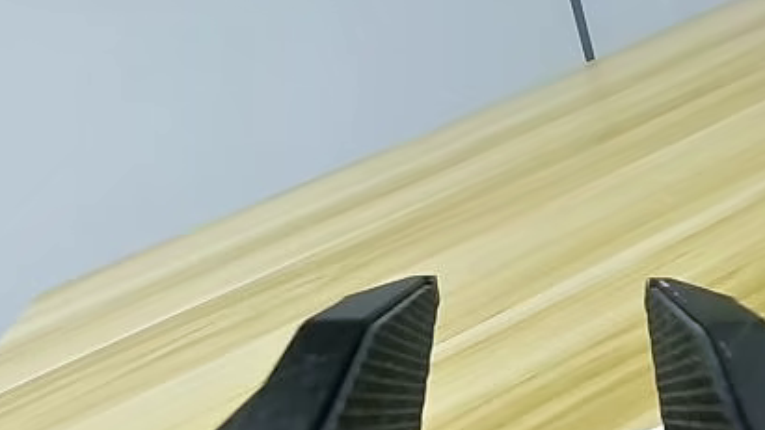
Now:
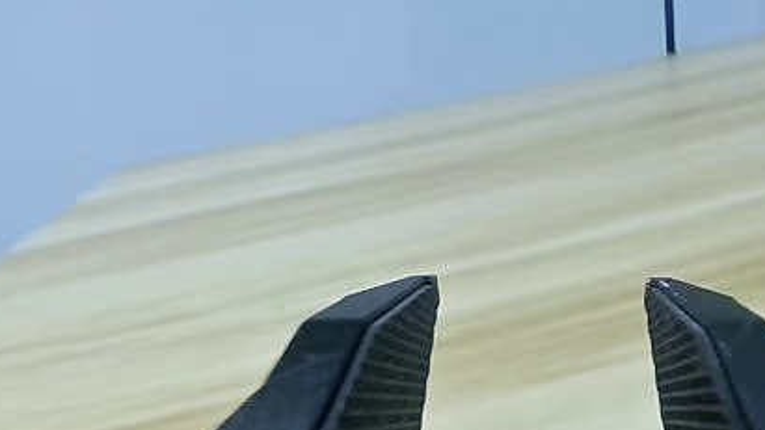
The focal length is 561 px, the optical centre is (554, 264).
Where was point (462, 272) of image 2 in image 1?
hidden
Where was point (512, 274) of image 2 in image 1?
[462, 367]
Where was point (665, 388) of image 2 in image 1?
on the gripper
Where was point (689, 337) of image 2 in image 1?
on the gripper
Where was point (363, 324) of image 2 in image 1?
on the gripper
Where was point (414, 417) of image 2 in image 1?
on the gripper
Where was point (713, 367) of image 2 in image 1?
on the gripper
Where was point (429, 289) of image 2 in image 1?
on the gripper
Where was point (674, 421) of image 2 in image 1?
on the gripper
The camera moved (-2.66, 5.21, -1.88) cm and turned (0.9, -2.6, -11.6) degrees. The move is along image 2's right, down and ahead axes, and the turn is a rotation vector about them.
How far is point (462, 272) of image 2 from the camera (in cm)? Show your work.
Match in image 1: hidden, so can't triangulate
Depth ≈ 38.7 cm
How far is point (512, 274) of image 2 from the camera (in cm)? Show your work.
Match in image 1: (462, 367)
Lens distortion: small
With the camera's turn undone = (462, 367) rotated by (-0.9, 2.6, 11.6) degrees = (468, 357)
Parallax in y = 357 - 274 = 83 px
Pixels from centre = 357 - 264 = 93 px
Depth = (focal length * move down - pixels from centre * move ahead) / parallax = (561 * 5.21 - 93 * (-1.88)) / 83 = (2922.81 - (-174.84)) / 83 = 3097.65 / 83 = 37.3 cm
